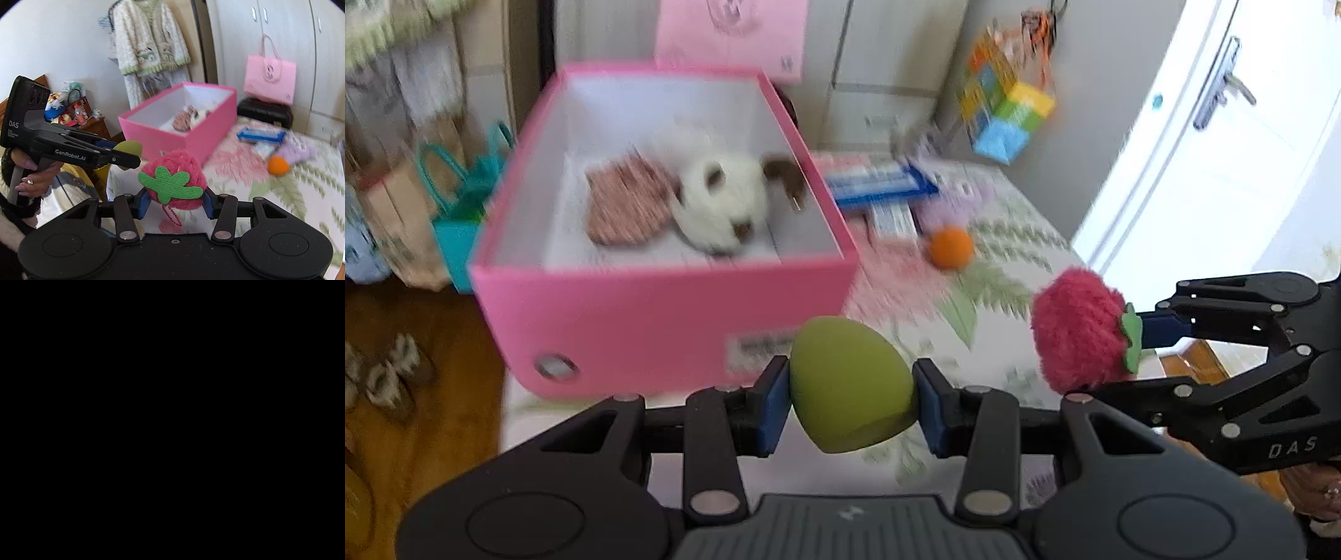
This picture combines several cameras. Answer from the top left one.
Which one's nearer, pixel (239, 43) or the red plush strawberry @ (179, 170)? the red plush strawberry @ (179, 170)
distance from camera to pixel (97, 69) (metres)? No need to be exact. about 1.27 metres
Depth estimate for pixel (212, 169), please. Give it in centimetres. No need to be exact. about 34 centimetres
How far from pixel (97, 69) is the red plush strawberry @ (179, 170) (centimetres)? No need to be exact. about 159 centimetres
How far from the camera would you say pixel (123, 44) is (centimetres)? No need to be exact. about 83 centimetres
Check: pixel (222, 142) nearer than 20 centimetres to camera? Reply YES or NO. NO
